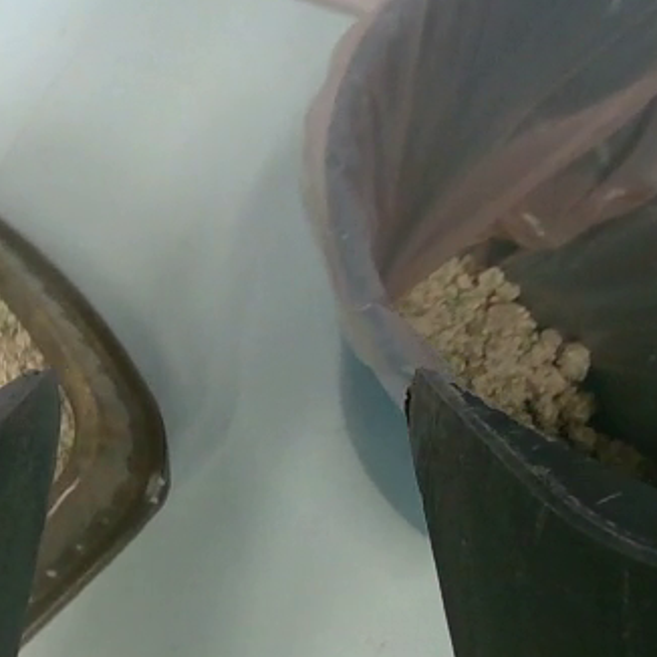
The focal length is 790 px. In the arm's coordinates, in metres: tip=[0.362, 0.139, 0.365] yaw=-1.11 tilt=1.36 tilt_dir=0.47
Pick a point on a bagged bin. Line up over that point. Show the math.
Bagged bin: pixel (613, 101)
Going straight down, the gripper lands at: (271, 592)
Error right in the picture: about 0.151 m
Error up in the picture: about 0.165 m
Picture right, in the arm's axes = (cos(yaw), sin(yaw)) = (cos(-1.11), sin(-1.11)) = (0.445, -0.896)
Picture up, in the arm's axes = (-sin(yaw), cos(yaw)) = (0.896, 0.445)
Move = error right * picture right + error up * picture up = 0.151 * (0.445, -0.896) + 0.165 * (0.896, 0.445) = (0.215, -0.062) m
New position = tip + move = (0.362, 0.139) + (0.215, -0.062) = (0.577, 0.077) m
Distance to move = sqrt(0.215^2 + (-0.062)^2) = 0.224 m
Lined up before moving (within 0.02 m)? 0.224 >= 0.02, so no
